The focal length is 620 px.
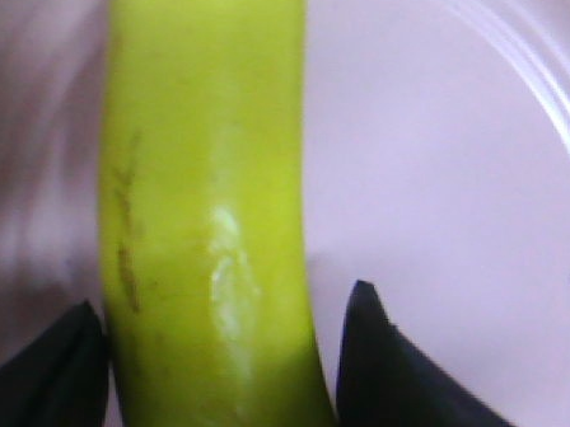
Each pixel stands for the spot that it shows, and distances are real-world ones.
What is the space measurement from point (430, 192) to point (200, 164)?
0.09 meters

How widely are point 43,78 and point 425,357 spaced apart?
9.5cm

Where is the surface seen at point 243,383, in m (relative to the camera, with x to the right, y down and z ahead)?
(-0.007, 0.028, 0.103)

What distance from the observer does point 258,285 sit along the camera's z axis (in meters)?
0.10

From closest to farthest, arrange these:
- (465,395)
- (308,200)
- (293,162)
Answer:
1. (465,395)
2. (293,162)
3. (308,200)

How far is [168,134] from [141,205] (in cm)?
1.3

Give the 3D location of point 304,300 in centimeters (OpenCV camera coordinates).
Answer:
(0.3, 1.6, 11.2)

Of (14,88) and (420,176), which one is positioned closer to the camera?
(14,88)

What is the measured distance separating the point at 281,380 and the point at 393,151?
0.266 ft

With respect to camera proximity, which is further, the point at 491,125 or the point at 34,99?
the point at 491,125

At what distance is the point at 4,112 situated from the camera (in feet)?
0.41

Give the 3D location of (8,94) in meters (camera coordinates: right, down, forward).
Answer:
(-0.057, -0.024, 0.125)

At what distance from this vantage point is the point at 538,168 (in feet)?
0.59

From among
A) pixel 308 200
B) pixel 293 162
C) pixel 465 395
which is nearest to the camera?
pixel 465 395

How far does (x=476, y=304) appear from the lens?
170mm

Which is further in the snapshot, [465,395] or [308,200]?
[308,200]

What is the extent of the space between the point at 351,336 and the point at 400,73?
8.1 cm

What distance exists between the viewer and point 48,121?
0.440 ft

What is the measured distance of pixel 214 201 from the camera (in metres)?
0.10

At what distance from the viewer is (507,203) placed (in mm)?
176

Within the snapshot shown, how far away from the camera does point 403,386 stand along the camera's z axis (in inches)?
3.73

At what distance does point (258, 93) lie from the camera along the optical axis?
0.11 metres

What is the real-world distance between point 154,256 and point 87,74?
2.21 inches
